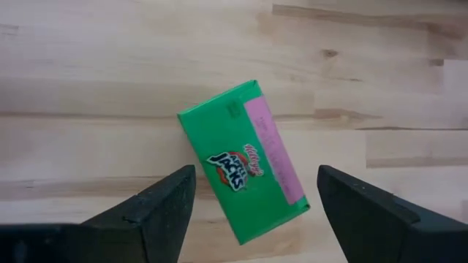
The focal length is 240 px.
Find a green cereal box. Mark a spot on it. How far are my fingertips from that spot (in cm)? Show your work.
Where the fingertips would meet: at (258, 175), depth ≈ 11.0 cm
Green cereal box: at (228, 124), depth ≈ 11.2 cm
Forward = object depth - fingertip depth = 11.2 - 11.0 = 0.2 cm
Right of the fingertips ≈ -1.4 cm
Down from the fingertips ≈ -2.3 cm
Straight-line distance = √(forward² + right² + down²) = √(0.2² + (-1.4)² + (-2.3)²) = 2.7 cm
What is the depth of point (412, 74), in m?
0.289
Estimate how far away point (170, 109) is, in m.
0.223
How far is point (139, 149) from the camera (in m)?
0.216
